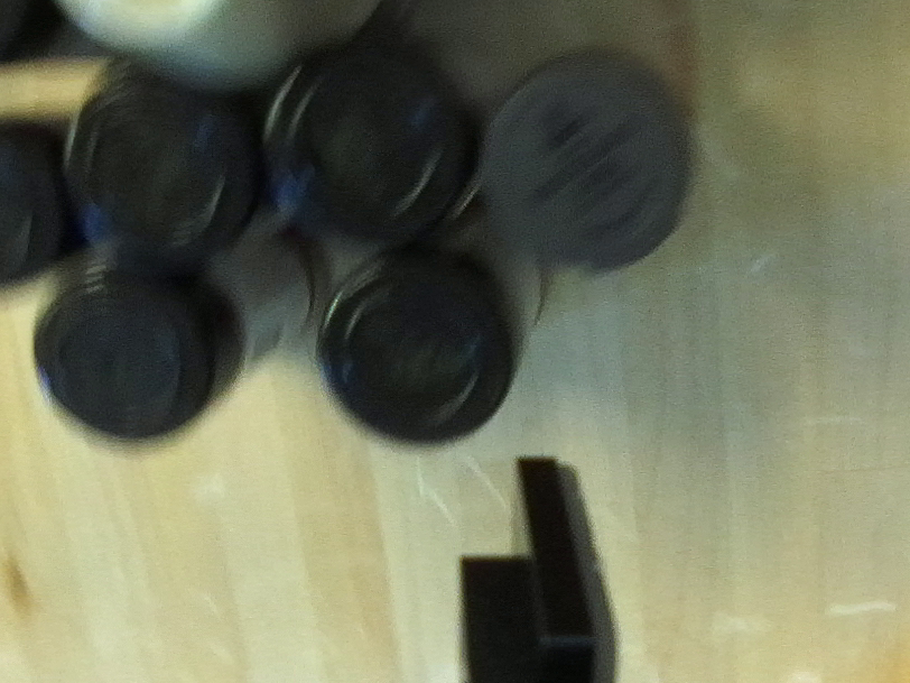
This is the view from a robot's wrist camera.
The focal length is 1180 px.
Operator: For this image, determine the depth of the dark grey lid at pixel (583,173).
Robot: I'd estimate 0.233 meters.
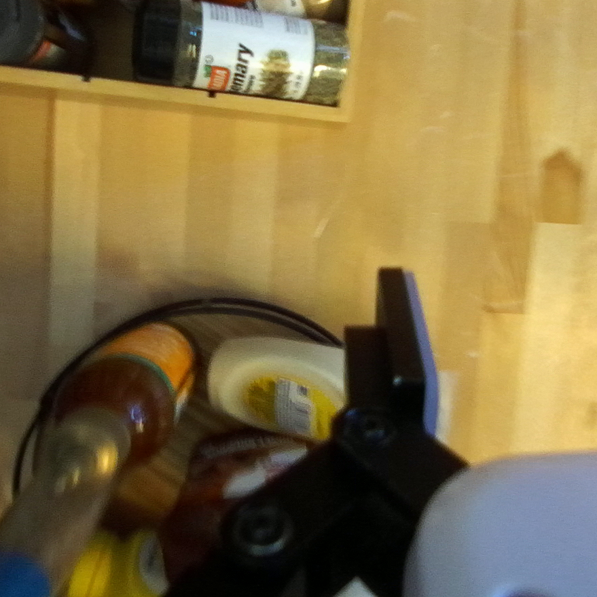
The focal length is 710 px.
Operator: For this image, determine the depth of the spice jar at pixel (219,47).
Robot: I'd estimate 0.349 meters.
